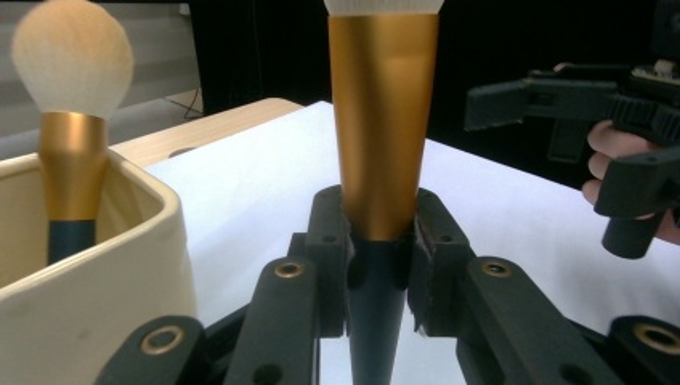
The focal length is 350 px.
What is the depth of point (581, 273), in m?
0.309
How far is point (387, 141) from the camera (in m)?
0.066
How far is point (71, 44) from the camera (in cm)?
13.6
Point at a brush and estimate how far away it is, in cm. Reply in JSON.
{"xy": [71, 52], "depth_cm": 13.7}
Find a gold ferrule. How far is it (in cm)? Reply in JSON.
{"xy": [384, 44], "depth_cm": 5.9}
